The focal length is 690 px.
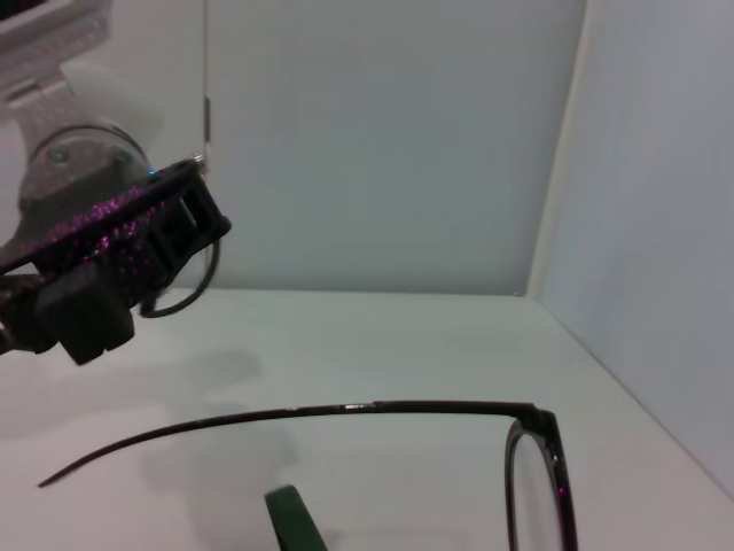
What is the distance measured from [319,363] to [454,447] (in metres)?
0.165

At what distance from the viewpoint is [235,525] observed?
465mm

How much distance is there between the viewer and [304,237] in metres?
0.805

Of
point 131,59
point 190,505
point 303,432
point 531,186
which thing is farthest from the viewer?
point 531,186

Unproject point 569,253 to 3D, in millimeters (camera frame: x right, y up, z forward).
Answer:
(222, 28, 796)

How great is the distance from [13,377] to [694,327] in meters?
0.579

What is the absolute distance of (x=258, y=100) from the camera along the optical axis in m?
0.724

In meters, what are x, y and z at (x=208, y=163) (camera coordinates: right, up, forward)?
(-0.178, 0.122, 0.743)

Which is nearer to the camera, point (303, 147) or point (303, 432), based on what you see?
point (303, 432)

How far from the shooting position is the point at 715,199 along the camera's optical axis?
581 millimetres

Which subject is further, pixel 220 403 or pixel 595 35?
pixel 595 35

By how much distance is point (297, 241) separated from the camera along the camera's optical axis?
806 mm

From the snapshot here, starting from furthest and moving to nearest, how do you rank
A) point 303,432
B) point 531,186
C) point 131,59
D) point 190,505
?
point 531,186
point 131,59
point 303,432
point 190,505

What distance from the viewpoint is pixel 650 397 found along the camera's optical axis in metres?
0.660

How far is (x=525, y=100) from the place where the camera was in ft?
2.584

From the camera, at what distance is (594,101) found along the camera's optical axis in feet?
2.456

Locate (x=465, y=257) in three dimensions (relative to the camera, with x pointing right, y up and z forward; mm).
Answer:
(112, 25, 863)

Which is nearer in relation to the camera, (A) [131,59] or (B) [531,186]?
(A) [131,59]

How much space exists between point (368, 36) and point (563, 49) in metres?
0.221

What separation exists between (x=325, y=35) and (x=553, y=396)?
16.73 inches

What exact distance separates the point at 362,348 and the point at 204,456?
8.96 inches

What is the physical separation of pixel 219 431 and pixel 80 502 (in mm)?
117

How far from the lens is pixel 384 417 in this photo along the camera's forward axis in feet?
1.972
